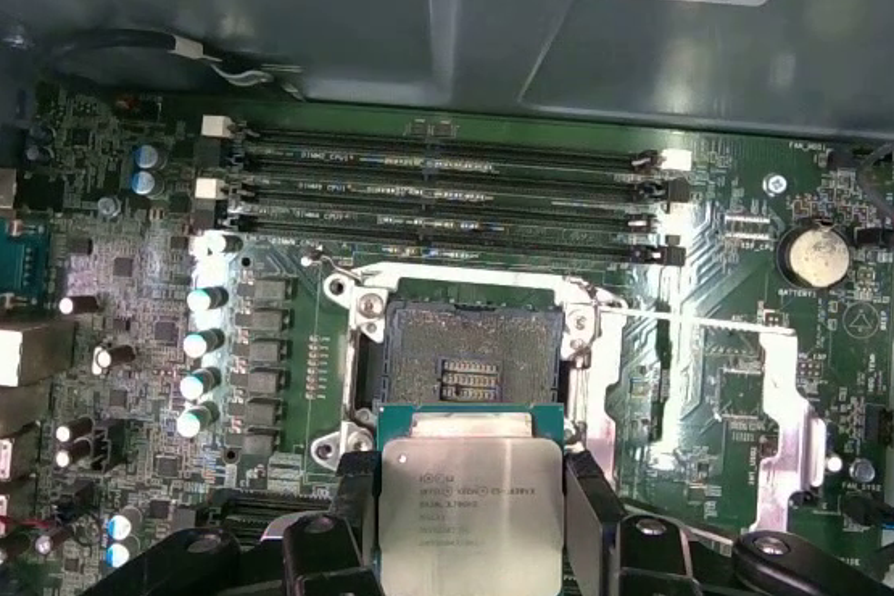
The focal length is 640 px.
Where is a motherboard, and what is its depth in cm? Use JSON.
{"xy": [271, 268], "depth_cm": 21.9}
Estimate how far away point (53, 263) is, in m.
0.220
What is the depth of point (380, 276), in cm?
21.7
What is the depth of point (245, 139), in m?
0.214
